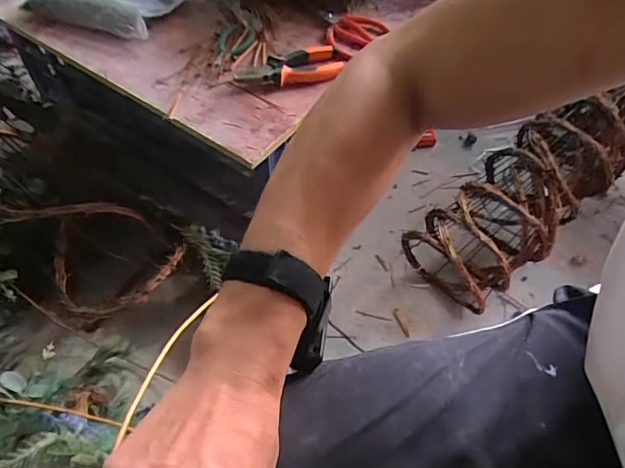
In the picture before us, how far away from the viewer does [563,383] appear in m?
0.36

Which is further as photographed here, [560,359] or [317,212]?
[560,359]

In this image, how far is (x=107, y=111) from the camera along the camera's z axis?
1149mm

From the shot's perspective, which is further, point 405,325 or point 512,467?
point 405,325

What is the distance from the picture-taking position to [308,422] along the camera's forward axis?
12.23 inches

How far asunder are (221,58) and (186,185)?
45.3 cm

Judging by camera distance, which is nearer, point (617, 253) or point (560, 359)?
point (617, 253)

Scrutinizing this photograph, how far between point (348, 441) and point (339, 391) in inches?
1.42

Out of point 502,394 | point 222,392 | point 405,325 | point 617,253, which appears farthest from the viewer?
point 405,325

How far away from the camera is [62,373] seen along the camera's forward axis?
816 millimetres

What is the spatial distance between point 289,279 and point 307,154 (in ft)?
0.28

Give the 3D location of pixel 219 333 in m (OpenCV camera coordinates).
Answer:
(-0.058, 0.062, 0.289)

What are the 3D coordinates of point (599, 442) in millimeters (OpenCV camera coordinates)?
(205, 149, 331)

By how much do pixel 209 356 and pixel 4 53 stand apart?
1225 mm

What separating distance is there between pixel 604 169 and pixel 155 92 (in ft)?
2.68

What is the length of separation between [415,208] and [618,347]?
30.61 inches

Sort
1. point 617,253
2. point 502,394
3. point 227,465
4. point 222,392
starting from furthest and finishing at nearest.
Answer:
point 502,394 → point 617,253 → point 222,392 → point 227,465

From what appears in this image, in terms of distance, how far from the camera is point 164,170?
102.7cm

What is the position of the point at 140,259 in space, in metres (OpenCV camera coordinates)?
(-0.320, 0.048, 0.859)

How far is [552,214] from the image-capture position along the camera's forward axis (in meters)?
0.85

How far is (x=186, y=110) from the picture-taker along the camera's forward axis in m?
0.59

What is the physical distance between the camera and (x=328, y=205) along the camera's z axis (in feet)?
1.03

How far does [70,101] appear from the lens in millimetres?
1165
